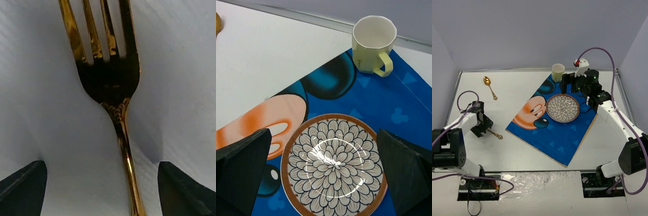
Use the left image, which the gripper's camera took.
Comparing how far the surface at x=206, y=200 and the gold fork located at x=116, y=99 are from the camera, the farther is the gold fork located at x=116, y=99.
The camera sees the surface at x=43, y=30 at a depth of 119 millimeters.
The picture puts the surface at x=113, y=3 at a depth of 116 millimeters.
